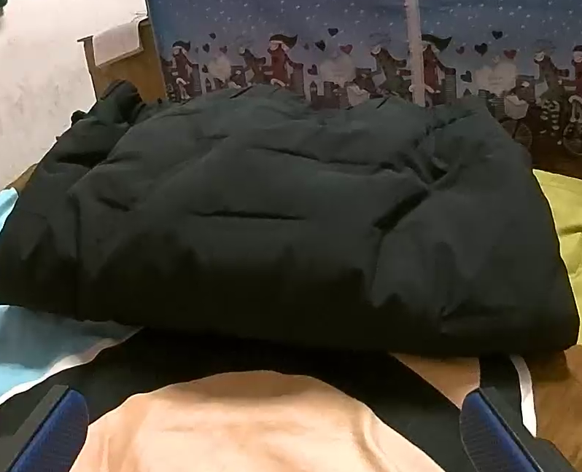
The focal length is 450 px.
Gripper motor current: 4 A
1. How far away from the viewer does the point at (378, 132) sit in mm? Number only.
361
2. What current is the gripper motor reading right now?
The gripper motor current is 4 A.
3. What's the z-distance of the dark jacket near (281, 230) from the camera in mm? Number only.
302
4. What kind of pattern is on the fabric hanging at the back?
Festive cartoon figures, hearts and white dots
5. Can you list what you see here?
I see a dark puffy padded item, a colorful printed fabric beneath it, a blue patterned fabric behind it, a wooden piece with a pale cloth on top, and two gripper tips.
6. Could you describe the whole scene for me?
A dark, puffy padded item lies across a surface covered with a boldly printed fabric. Behind it hangs a festive patterned cloth, with a pale wall and a wooden piece off to the left. The tips of a gripper show at the bottom corners.
